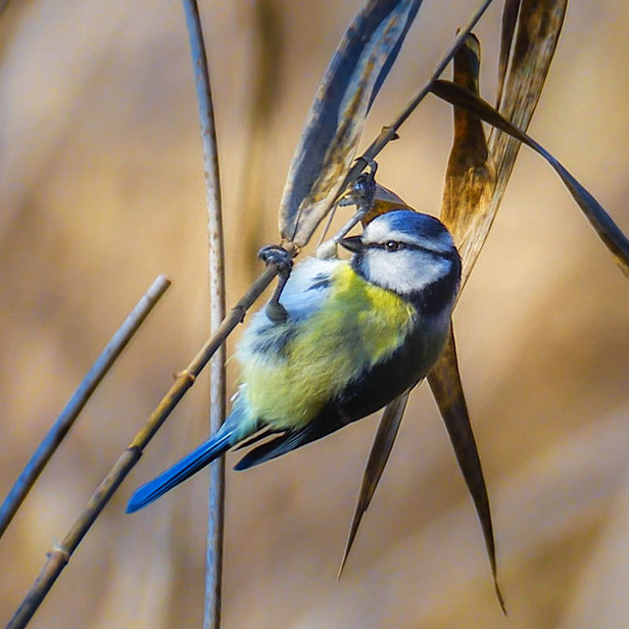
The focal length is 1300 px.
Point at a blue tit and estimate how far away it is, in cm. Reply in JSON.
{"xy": [335, 344], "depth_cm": 38.9}
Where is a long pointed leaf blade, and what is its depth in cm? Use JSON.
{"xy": [460, 218], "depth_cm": 34.1}
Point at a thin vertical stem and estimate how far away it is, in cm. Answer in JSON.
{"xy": [212, 417], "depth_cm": 35.9}
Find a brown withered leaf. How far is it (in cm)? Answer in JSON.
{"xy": [525, 59], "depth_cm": 32.1}
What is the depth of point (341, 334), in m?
0.389
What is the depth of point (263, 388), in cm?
39.9
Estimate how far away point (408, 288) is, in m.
0.377
